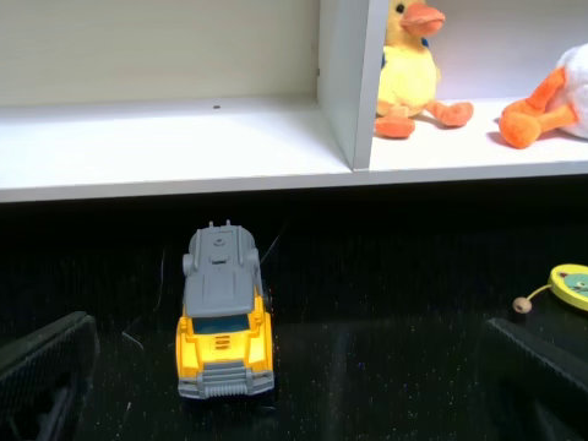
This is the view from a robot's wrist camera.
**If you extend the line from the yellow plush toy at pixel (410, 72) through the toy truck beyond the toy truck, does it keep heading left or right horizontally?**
left

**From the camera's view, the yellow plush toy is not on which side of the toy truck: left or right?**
left

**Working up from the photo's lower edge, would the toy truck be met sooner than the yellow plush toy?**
yes

